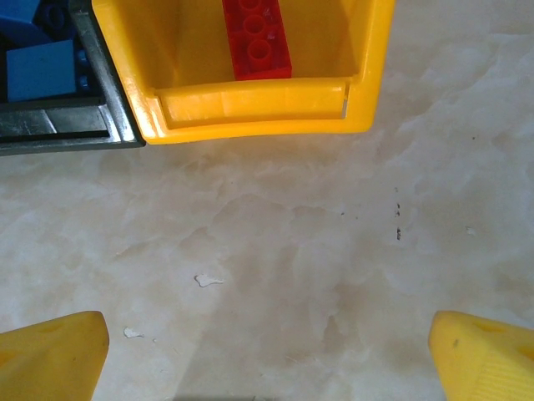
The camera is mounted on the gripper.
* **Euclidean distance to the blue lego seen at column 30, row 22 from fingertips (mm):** 212
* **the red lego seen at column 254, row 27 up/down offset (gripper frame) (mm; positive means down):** -82
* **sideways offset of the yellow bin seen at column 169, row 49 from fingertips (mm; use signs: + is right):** -58
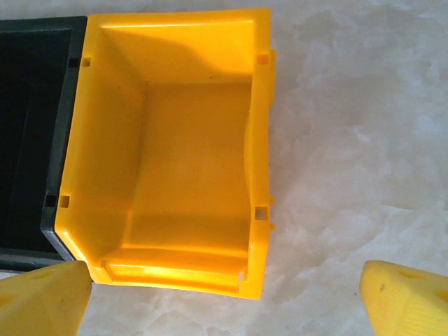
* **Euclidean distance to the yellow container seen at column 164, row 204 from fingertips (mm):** 145
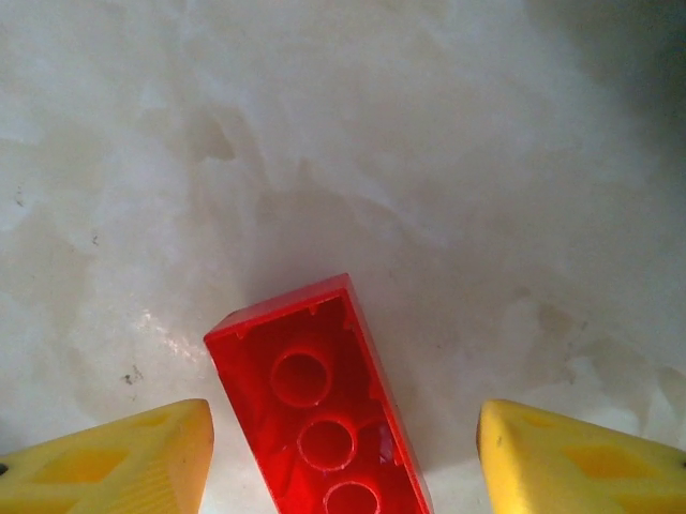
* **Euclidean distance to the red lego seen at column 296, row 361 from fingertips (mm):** 17
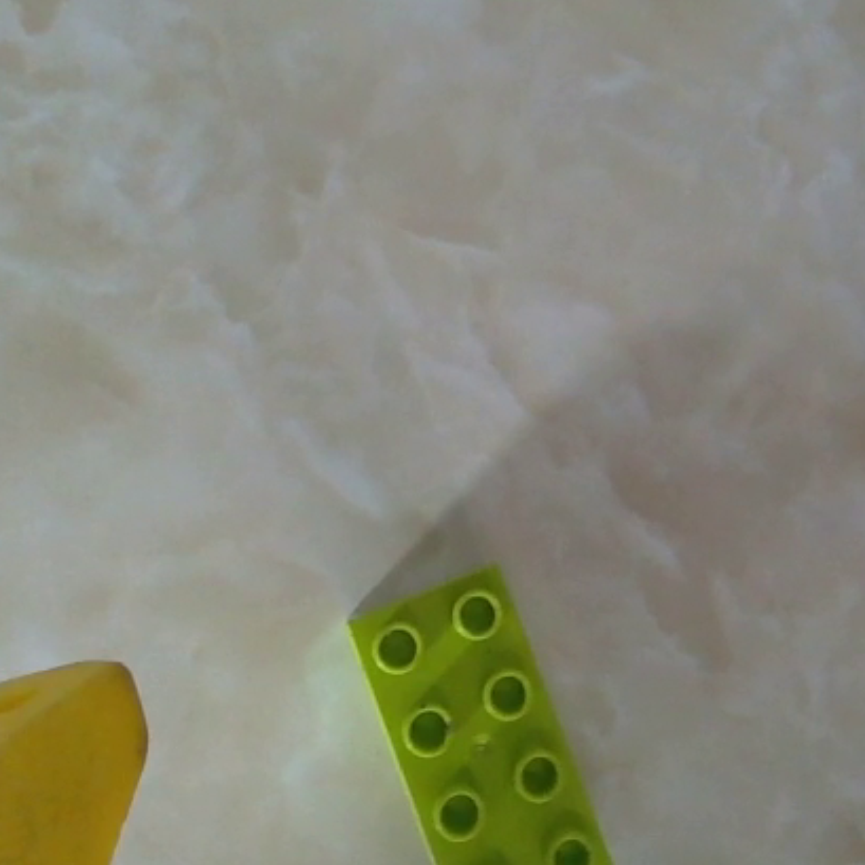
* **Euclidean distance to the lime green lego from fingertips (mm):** 70
